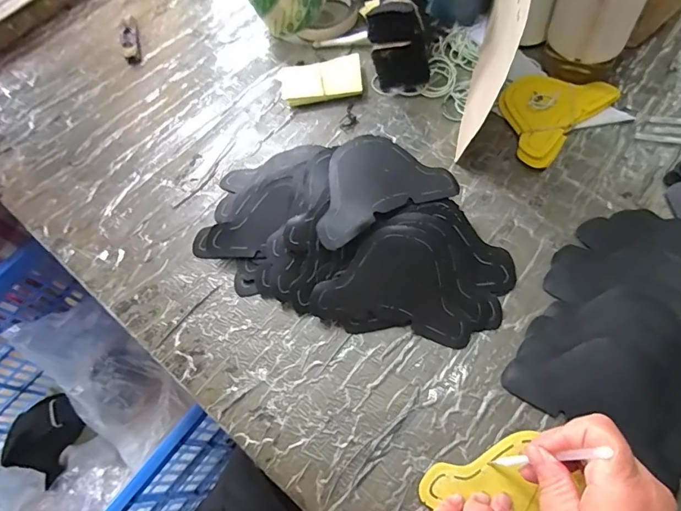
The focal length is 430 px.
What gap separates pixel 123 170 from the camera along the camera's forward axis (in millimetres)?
502

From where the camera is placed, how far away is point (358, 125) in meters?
0.485

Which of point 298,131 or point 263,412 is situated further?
point 298,131

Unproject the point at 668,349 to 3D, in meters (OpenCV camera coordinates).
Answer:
(0.254, 0.073, 0.315)

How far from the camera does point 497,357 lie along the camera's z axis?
346mm

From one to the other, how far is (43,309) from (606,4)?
897 mm

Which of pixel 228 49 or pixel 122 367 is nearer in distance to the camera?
pixel 228 49

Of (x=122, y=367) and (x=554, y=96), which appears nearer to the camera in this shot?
(x=554, y=96)

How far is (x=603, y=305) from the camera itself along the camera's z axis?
342mm

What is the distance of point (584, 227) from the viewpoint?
0.385 m

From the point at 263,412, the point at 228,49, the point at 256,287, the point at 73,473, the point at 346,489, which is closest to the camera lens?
the point at 346,489

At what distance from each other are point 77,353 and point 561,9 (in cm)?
92.9

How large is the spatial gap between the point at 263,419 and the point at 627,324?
0.987 feet

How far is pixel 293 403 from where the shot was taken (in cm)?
35.4

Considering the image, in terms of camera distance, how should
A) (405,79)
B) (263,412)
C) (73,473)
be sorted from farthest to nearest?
(73,473), (405,79), (263,412)

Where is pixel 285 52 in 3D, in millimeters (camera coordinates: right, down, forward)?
(-69, -262, 565)

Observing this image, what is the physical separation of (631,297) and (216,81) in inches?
20.22

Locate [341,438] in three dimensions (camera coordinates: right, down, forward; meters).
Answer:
(0.001, 0.141, 0.336)

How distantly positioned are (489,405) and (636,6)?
0.395 m

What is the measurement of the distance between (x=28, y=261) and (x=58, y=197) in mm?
284

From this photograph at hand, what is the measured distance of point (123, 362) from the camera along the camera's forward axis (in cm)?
81.4

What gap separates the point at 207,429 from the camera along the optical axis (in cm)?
62.7

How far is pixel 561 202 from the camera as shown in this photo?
1.328ft
